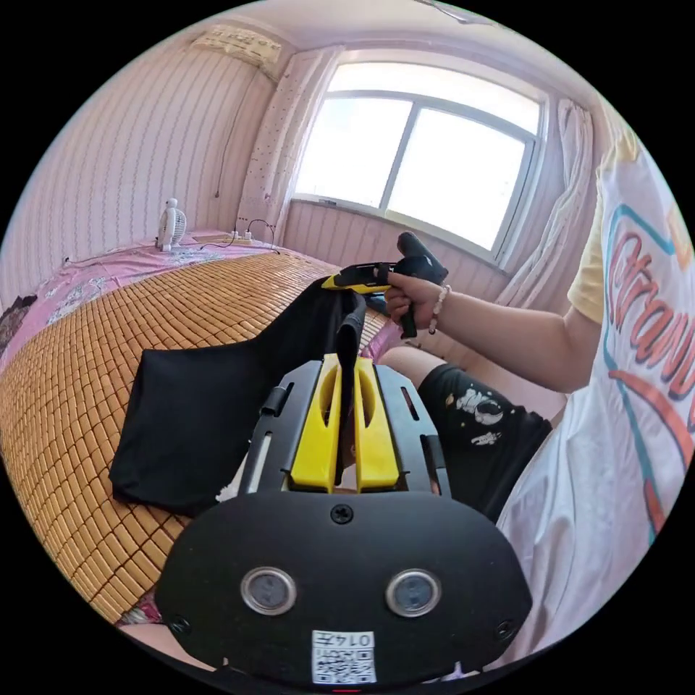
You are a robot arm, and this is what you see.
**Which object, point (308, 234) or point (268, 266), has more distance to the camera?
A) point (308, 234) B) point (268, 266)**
A

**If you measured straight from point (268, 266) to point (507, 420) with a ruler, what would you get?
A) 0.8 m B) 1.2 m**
B

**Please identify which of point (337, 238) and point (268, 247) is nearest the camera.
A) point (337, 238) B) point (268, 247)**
B

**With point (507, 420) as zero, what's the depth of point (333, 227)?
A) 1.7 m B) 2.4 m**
A

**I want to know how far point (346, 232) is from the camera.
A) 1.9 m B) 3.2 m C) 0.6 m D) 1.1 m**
A

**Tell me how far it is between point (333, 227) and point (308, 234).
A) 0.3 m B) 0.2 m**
A

